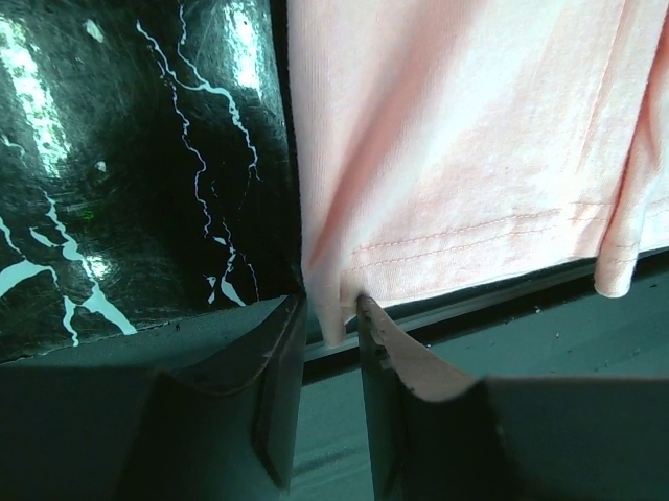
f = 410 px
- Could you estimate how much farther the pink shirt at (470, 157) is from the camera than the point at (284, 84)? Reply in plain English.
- Taking the point at (284, 84) as the reference, the pink shirt at (470, 157) is farther away by 2.7 cm.
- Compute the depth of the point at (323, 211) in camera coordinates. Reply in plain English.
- From the lens, the point at (323, 211) is about 12.6 cm away.
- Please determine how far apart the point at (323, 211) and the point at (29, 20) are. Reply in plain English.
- The point at (323, 211) and the point at (29, 20) sit about 8.1 cm from each other.
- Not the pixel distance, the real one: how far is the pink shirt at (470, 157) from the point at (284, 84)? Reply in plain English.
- Going straight from the pink shirt at (470, 157) to the point at (284, 84) covers 6.5 cm.
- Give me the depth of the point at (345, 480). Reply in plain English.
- The point at (345, 480) lies at roughly 19.8 cm from the camera.
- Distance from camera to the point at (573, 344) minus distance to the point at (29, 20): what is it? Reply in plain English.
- The range offset of the point at (573, 344) beyond the point at (29, 20) is 14.0 cm.
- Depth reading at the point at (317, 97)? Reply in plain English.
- As far as I can tell, the point at (317, 97) is 10.9 cm from the camera.
